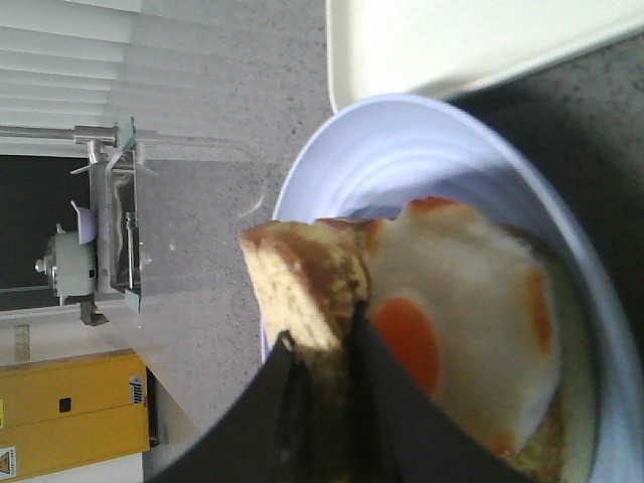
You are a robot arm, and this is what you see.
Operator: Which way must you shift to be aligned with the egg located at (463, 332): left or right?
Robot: right
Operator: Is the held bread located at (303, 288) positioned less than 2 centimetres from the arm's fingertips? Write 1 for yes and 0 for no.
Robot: 0
